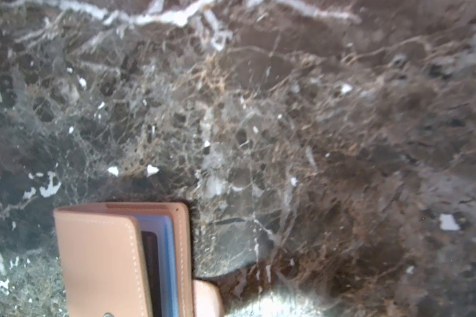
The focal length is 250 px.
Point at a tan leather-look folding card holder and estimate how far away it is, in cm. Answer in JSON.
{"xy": [122, 281], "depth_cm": 12.0}
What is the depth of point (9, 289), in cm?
19.0
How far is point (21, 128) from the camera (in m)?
0.172
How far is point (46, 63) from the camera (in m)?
0.161
